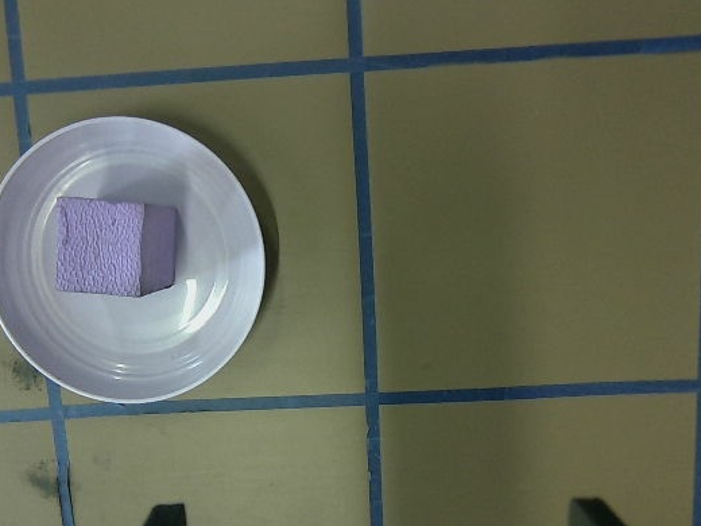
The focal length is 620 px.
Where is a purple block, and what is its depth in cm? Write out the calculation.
Pixel: (115, 246)
Endpoints: (58, 243), (173, 253)
Apparent size = √((173 − 58)² + (253 − 243)²) = 115 px
True size ≈ 7.7 cm
Depth = focal length × true size ÷ apparent size = 620 × 7.7 ÷ 115 = 41.5 cm
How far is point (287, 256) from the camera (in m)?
0.452
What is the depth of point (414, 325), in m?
0.455
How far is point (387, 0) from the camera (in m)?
0.425
